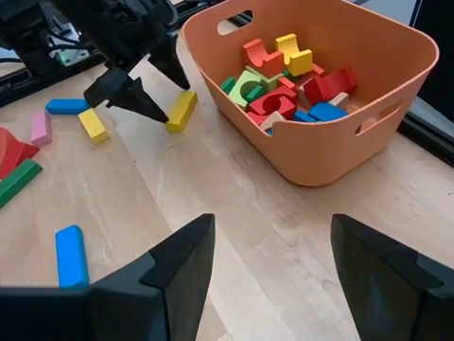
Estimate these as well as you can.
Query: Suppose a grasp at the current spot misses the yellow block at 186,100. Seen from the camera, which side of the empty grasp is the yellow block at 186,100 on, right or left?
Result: left
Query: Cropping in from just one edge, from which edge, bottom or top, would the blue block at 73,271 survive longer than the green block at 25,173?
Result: top
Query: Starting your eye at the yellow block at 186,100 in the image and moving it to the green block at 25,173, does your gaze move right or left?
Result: left
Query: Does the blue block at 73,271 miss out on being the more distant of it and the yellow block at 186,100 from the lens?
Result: yes
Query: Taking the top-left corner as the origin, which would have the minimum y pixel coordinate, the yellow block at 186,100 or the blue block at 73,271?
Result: the yellow block
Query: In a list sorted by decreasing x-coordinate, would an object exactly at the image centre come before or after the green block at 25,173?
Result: before
